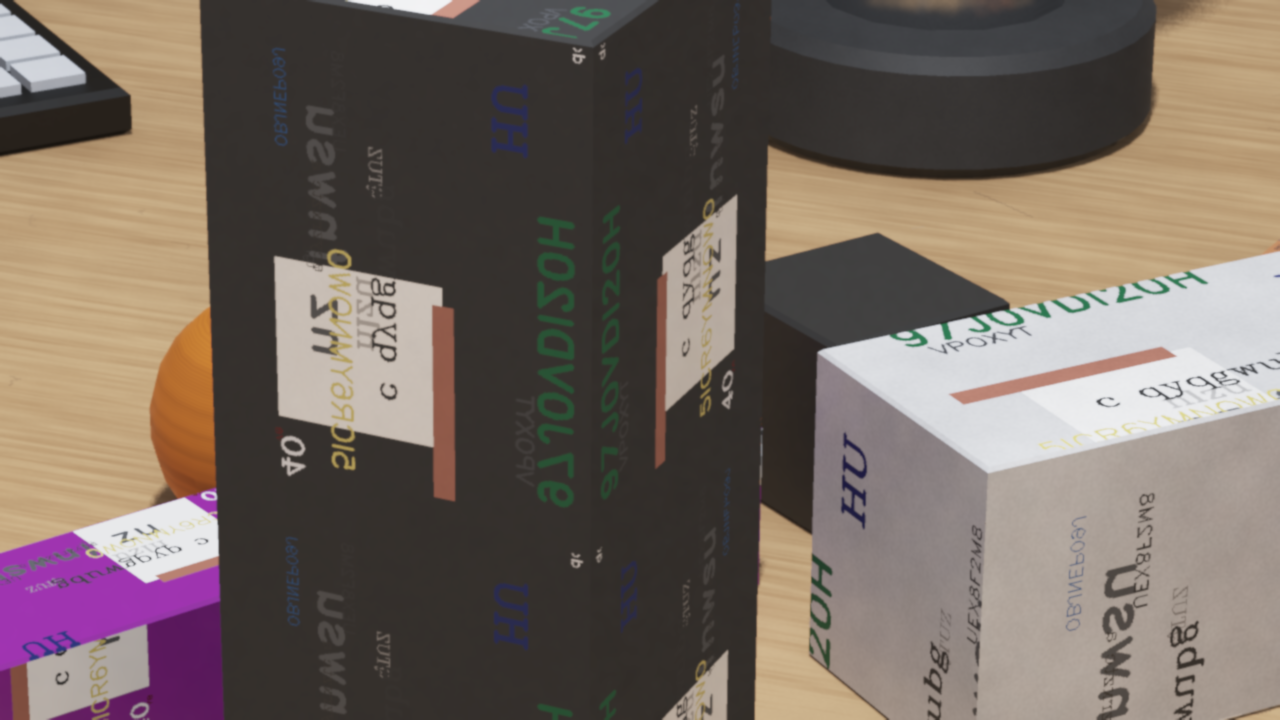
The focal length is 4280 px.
**Question:** Identify the one closer to the camera: point (269, 226) or point (1069, 288).
**Answer:** Looking at point (269, 226) and point (1069, 288), what sits nearer the lens is point (269, 226).

**Question:** Identify the one closer to the camera: point (119, 705) or point (59, 188).
**Answer:** Looking at point (119, 705) and point (59, 188), what sits nearer the lens is point (119, 705).

**Question:** Identify the one closer to the camera: point (527, 301) or point (174, 378).
**Answer:** Looking at point (527, 301) and point (174, 378), what sits nearer the lens is point (527, 301).

**Question:** How far does the camera sit from point (994, 234)?
**Answer:** The camera is separated from point (994, 234) by 1132 mm.

**Question:** Point (527, 301) is how far from point (994, 234)?
**Answer:** Point (994, 234) and point (527, 301) sit about 438 mm from each other.

**Question:** how far apart point (59, 188) and point (174, 378)
**Answer:** The distance separating point (59, 188) and point (174, 378) is roughly 229 mm.

**Question:** Based on this photo, what's the distance between point (119, 705) and point (269, 226)?
**Answer:** The segment joining point (119, 705) and point (269, 226) has a length of 153 mm.

